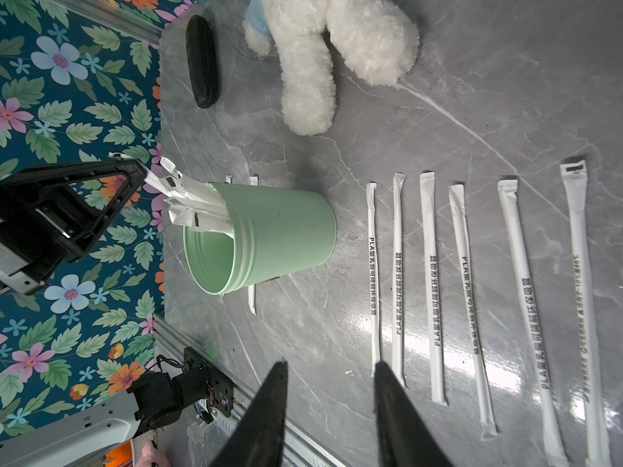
Q1. between the spot at column 607, row 281 and the black oval case @ column 201, row 61 which is further from camera
Answer in a sentence.
A1. As for the spot at column 607, row 281 and the black oval case @ column 201, row 61, the farther away is the black oval case @ column 201, row 61.

Q2. between the spot at column 482, row 270 and the spot at column 275, row 339 which is further from camera
Answer in a sentence.
A2. As for the spot at column 482, row 270 and the spot at column 275, row 339, the farther away is the spot at column 275, row 339.

Q3. between the spot at column 527, row 229 and the spot at column 454, row 226 which is further from camera
Answer in a sentence.
A3. As for the spot at column 527, row 229 and the spot at column 454, row 226, the farther away is the spot at column 454, row 226.

Q4. between the spot at column 564, row 89 and the spot at column 528, row 438 which is further from camera
Answer in a sentence.
A4. As for the spot at column 564, row 89 and the spot at column 528, row 438, the farther away is the spot at column 528, row 438.

Q5. What's the straight distance from the spot at column 527, row 229 over to the black oval case @ column 201, row 61? Answer in a sentence.
A5. distance from the spot at column 527, row 229 to the black oval case @ column 201, row 61 is roughly 56.6 cm

